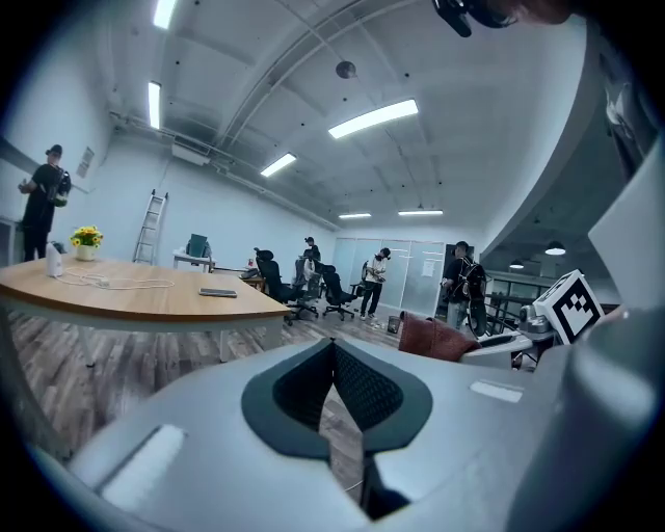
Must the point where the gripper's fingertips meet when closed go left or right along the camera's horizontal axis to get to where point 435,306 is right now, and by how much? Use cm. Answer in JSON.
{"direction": "right", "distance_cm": 317.2}

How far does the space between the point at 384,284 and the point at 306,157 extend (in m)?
4.682

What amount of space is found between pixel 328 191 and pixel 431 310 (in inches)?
210.32

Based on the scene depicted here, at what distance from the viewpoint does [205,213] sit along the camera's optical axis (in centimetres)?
326.9

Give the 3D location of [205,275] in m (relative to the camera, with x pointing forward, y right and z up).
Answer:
(0.869, -0.833, -0.082)

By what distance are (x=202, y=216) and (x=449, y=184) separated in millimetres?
6566

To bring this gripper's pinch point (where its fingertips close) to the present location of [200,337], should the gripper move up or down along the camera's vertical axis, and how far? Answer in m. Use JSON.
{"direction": "down", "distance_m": 0.709}

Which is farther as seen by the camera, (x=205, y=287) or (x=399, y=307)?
(x=399, y=307)

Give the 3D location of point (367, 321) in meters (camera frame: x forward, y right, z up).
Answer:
(3.090, 0.739, -1.205)

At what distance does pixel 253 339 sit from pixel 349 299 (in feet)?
6.430

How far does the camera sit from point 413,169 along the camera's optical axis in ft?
11.046

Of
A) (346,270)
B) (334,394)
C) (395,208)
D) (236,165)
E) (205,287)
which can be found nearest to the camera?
(205,287)

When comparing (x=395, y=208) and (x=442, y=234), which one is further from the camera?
(x=395, y=208)

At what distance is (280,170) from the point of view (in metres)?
4.333

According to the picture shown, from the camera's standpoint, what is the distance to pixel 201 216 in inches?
125.93

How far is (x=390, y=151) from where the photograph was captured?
9.787 ft

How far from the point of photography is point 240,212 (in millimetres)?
3998

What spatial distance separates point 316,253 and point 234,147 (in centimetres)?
365.9

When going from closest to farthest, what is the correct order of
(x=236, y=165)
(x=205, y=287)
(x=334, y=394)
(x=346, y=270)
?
(x=205, y=287) → (x=334, y=394) → (x=236, y=165) → (x=346, y=270)

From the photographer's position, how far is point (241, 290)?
77.9cm

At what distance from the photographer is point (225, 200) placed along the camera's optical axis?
11.898 ft

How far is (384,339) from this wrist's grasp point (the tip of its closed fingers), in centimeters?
257.4

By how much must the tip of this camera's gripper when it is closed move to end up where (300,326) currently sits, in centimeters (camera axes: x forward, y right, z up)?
(213.1, -47.2, -90.2)

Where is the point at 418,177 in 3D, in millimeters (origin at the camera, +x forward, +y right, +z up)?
(3575, 2317, 2318)

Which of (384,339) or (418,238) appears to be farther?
(418,238)

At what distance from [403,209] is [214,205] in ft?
20.295

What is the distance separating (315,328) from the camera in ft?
7.509
